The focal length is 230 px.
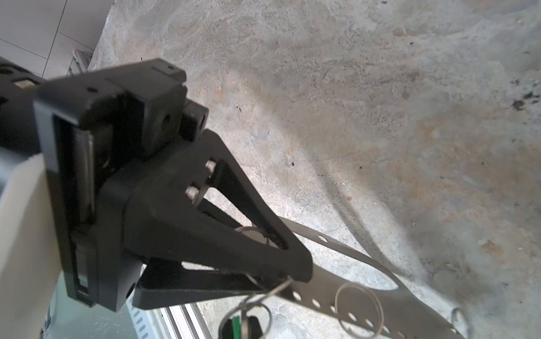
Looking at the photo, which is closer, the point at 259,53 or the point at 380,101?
the point at 380,101

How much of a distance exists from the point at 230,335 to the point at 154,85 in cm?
8.4

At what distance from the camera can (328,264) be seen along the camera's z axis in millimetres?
207

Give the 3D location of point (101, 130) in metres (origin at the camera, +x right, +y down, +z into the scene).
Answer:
(-0.047, -0.010, 0.060)

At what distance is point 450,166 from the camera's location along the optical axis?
0.602 ft

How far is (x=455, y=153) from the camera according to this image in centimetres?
18.4

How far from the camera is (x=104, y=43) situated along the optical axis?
420 mm

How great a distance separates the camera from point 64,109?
0.052 m

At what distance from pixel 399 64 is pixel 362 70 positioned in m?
0.025

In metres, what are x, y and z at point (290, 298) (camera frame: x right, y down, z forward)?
(0.008, 0.055, 0.102)

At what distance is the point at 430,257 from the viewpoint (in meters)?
0.180

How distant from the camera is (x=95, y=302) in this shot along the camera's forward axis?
0.086 metres

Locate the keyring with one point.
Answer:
(381, 315)

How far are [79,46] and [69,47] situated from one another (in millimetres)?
18

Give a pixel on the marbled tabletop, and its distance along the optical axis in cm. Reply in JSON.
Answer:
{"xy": [381, 101], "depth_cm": 20.8}

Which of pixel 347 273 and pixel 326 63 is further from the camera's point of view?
pixel 326 63

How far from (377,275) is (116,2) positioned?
21.66 inches

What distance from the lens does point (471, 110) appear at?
0.604ft

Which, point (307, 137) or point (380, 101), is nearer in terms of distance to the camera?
point (380, 101)
